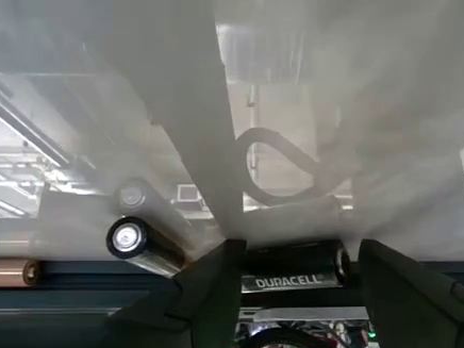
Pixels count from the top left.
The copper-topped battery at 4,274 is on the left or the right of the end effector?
Left, no doubt.
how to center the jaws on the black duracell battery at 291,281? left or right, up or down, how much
0.3cm to the left and 0.8cm down should do it.
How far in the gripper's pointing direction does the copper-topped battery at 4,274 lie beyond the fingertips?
Estimated 0.7cm.
